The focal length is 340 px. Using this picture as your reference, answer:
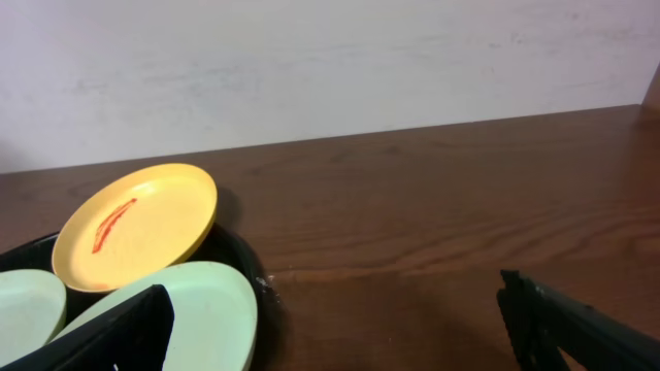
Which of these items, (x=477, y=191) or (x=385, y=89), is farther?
(x=385, y=89)

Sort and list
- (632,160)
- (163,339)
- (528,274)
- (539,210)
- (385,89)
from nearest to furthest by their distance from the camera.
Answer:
(163,339) < (528,274) < (539,210) < (632,160) < (385,89)

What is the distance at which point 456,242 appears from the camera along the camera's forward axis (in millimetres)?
348

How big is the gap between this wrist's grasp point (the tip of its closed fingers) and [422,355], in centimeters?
19.4

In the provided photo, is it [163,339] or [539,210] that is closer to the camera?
[163,339]

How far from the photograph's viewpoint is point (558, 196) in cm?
39.8

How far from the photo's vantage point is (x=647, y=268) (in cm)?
29.3

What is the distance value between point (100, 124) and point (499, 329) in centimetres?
67.7

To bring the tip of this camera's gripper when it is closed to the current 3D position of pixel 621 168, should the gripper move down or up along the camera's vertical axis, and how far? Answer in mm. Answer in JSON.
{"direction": "up", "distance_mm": 56}

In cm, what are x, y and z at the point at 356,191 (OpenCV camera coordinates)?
(4.0, 1.0, 45.9)

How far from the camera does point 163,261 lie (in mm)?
345

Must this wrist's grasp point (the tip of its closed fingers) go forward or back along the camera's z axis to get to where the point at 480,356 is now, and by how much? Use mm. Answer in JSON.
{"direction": "forward", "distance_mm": 149}

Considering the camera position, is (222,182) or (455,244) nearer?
(455,244)

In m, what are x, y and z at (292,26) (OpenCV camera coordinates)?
(-0.055, -0.250, 0.527)

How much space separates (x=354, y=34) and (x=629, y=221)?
435 millimetres

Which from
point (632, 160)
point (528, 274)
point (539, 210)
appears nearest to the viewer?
point (528, 274)

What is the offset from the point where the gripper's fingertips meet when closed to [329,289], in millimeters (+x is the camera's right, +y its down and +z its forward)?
(3, 64, 219)

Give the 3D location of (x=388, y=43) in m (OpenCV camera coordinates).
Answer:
(0.100, -0.230, 0.547)

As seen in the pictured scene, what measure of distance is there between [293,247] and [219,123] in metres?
0.34

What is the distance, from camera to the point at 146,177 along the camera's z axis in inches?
17.23

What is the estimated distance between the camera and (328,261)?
0.35 meters

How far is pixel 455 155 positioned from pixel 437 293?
0.28 m

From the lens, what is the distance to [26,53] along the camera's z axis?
1.743 ft

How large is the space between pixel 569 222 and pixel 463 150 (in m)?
0.20

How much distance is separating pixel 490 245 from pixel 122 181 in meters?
0.45

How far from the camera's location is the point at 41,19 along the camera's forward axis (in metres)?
0.51

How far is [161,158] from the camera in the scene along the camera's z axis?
0.63 m
